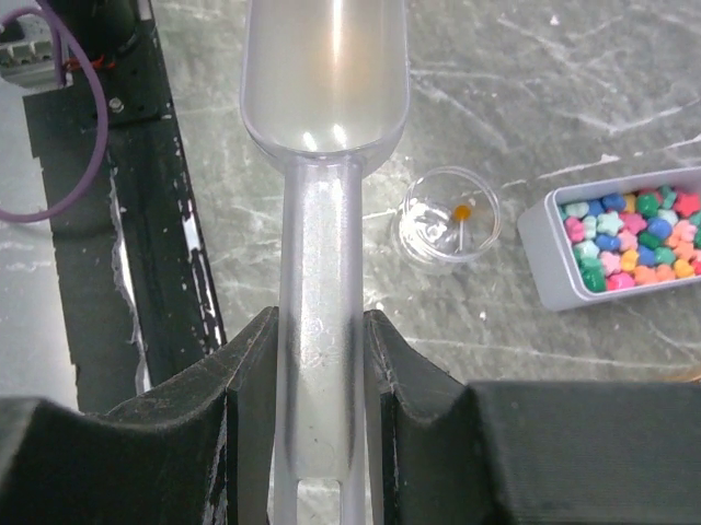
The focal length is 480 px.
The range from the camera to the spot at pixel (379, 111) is 15.4 cm.
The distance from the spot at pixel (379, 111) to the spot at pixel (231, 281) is 28.6 cm.
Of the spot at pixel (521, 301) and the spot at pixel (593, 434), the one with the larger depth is the spot at pixel (521, 301).
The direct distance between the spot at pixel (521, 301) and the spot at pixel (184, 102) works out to 37.0 cm.
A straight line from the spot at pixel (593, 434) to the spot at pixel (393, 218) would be 41.9 cm long.
